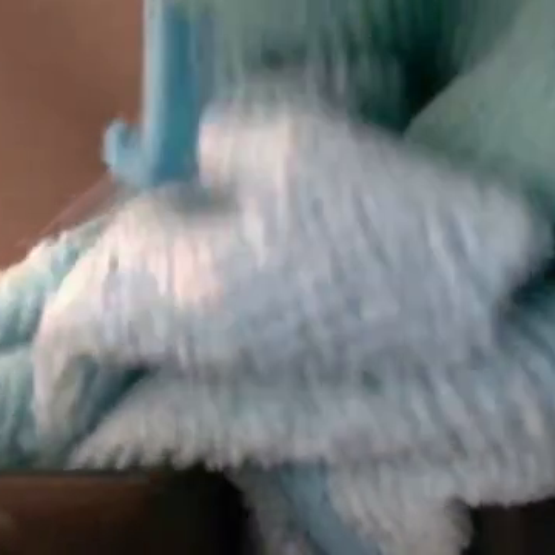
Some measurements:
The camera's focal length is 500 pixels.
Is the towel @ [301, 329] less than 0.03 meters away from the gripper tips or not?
No
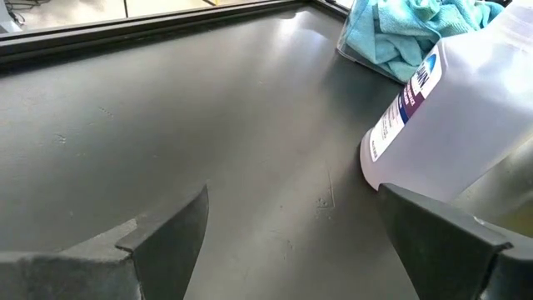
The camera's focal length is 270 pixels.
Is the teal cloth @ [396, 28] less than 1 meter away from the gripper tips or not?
Yes
